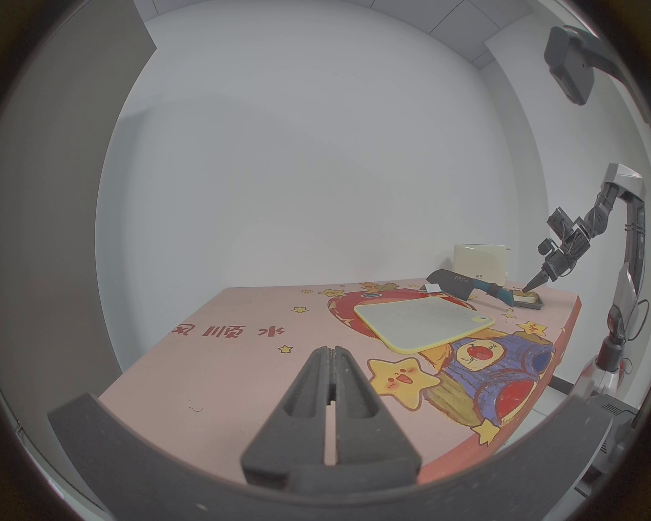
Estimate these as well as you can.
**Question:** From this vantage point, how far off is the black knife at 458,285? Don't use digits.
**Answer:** forty-four centimetres

